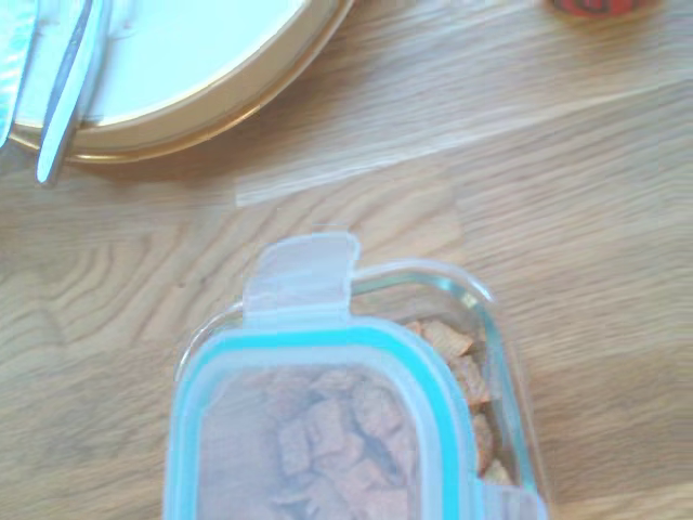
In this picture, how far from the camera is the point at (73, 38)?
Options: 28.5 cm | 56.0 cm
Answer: 28.5 cm
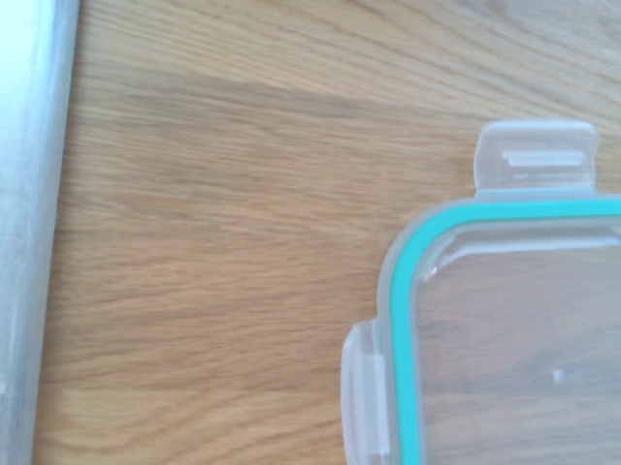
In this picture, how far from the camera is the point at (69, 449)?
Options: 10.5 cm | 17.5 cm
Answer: 17.5 cm
